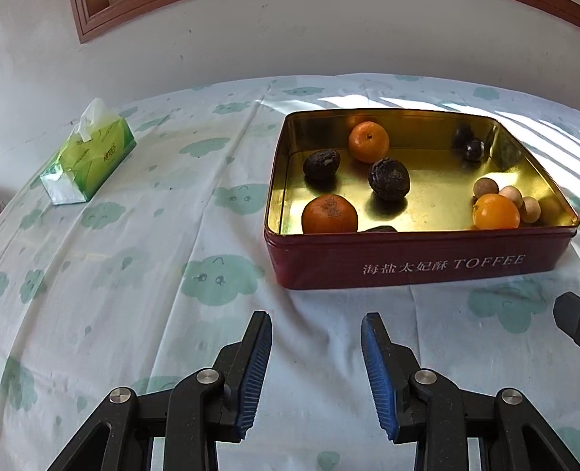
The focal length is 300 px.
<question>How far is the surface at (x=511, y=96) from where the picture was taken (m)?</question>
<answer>0.417 meters.</answer>
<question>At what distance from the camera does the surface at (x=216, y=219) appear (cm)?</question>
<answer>26.1 centimeters.</answer>
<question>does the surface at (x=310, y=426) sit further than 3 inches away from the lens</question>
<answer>Yep.</answer>
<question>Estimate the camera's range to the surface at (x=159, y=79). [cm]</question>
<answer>67.6 centimeters.</answer>
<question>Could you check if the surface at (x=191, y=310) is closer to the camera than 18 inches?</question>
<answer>Yep.</answer>
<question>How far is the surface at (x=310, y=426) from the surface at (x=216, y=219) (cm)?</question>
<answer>18.7 centimeters.</answer>
